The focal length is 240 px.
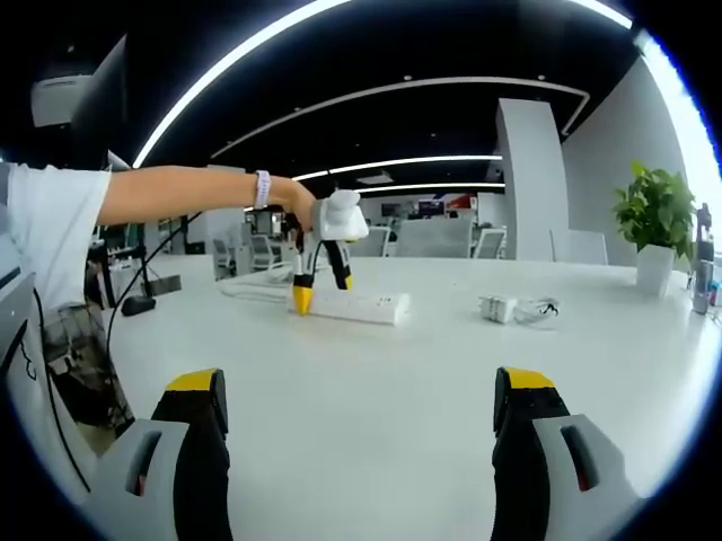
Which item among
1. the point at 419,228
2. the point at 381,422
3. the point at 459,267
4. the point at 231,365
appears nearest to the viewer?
the point at 381,422

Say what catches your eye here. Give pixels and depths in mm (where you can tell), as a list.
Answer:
- white desk (372, 372): 218 mm
- potted plant (657, 225)
- white charger (496, 309): 302 mm
- power strip (359, 304): 358 mm

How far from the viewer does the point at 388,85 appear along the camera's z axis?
7.186ft

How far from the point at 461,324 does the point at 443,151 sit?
4.574 m

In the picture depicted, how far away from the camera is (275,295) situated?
51.0cm

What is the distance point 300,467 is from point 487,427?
0.129 meters

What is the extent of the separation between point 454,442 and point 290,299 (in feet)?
1.182

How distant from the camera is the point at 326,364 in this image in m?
0.235

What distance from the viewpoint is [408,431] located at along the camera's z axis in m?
0.137

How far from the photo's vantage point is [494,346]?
0.790 ft

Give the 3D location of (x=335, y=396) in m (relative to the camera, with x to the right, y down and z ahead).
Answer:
(-0.021, 0.108, 0.183)

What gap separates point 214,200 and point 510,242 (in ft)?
9.921

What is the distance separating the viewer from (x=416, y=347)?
0.263 meters

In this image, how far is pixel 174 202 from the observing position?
0.789 feet

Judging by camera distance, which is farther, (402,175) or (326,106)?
(402,175)

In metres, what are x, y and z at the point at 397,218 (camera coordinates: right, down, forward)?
(0.769, -1.068, 4.822)

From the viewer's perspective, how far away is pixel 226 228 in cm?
406.9

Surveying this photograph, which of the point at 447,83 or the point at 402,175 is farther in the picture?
the point at 402,175
